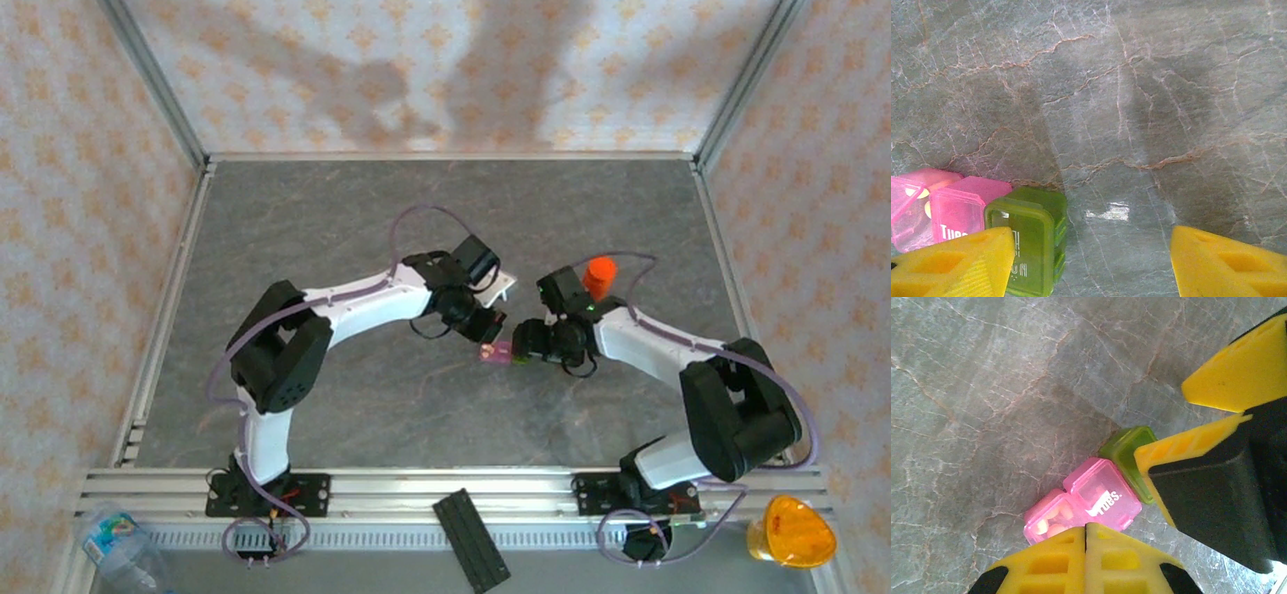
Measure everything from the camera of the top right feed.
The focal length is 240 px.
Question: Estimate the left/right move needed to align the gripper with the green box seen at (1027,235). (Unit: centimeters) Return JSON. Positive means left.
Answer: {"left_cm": 2.5}

